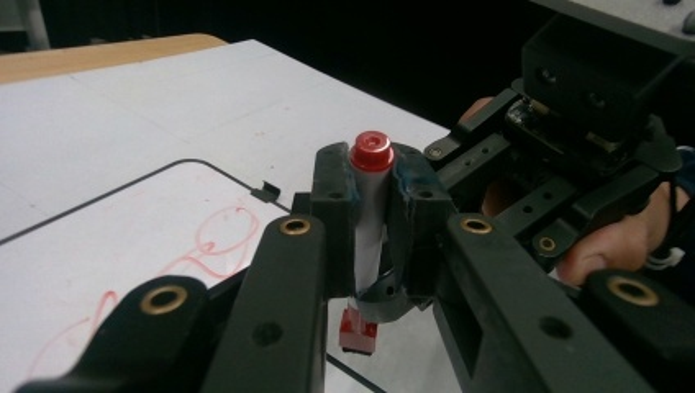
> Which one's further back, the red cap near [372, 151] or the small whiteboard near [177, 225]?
The farther one is the small whiteboard.
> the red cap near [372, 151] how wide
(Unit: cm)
About 1.2cm, judging by the image.
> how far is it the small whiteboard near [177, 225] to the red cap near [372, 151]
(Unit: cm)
Just about 18.1cm.
